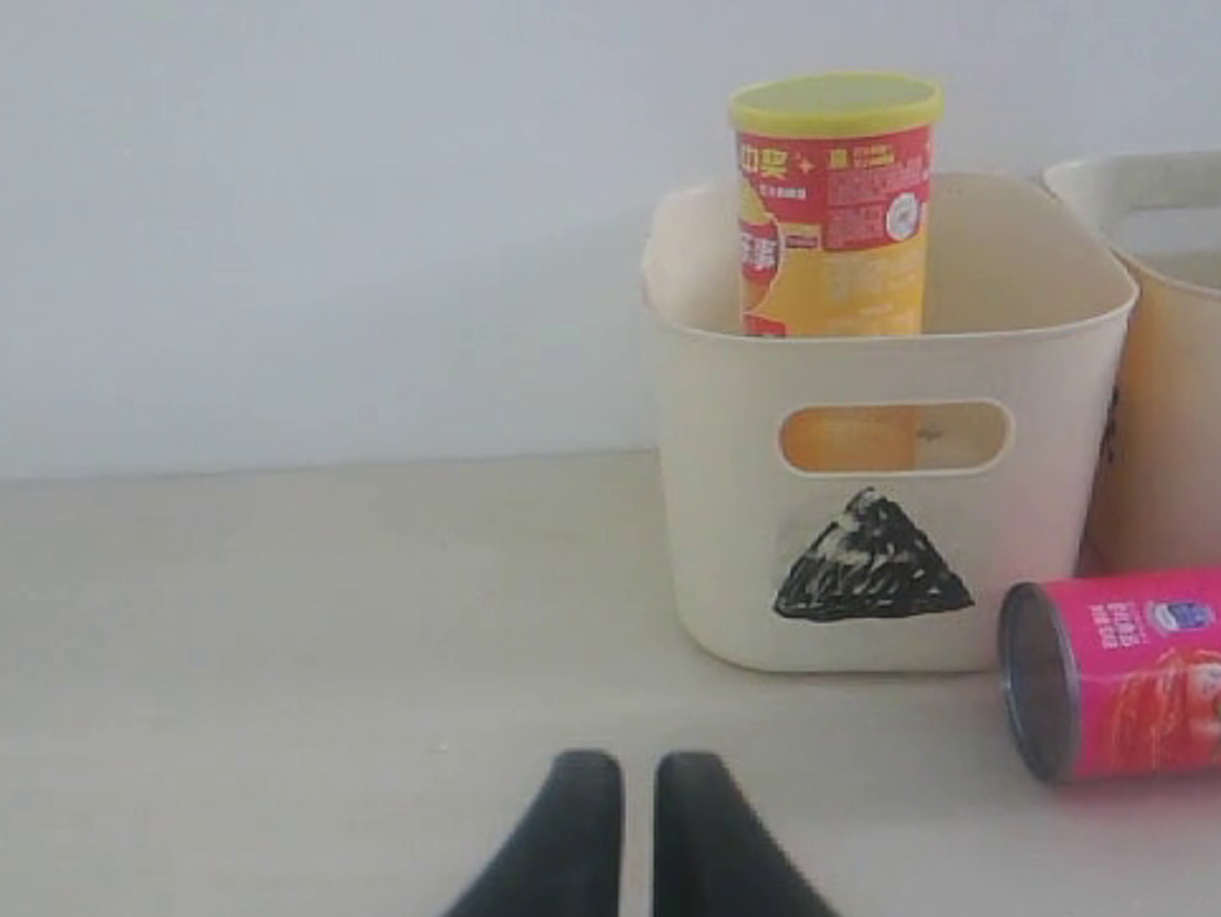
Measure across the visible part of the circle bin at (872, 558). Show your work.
True size ≈ 15.8 cm
Edges: (659, 423), (1103, 423)
Apparent size = 1103 - 659 = 444 px
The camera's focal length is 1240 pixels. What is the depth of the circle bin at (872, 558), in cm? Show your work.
Distance = focal length · true size / apparent size = 1240 · 15.8 / 444 = 44.1 cm
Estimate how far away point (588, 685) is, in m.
0.49
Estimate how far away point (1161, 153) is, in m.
0.62
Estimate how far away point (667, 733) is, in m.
0.46
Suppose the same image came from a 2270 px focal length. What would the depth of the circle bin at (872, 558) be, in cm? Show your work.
Distance = focal length · true size / apparent size = 2270 · 15.8 / 444 = 80.8 cm
